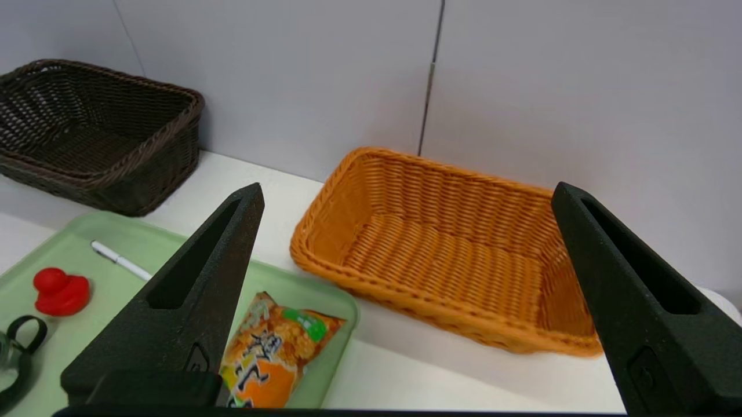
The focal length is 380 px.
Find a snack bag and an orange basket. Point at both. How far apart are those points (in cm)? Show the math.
Snack bag: pixel (282, 336), depth ~ 32.0 cm
Orange basket: pixel (431, 235), depth ~ 48.5 cm
Offset in the image plane ~ 17.0 cm
Depth offset = 48.5 - 32.0 = 16.5 cm
Straight-line distance = sqrt(offset in the image plane**2 + depth offset**2) = sqrt(17.0**2 + 16.5**2) = 23.7 cm
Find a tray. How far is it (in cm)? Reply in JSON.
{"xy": [140, 241], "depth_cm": 45.9}
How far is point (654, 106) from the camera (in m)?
0.347
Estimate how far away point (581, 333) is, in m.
0.329
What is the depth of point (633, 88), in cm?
34.3
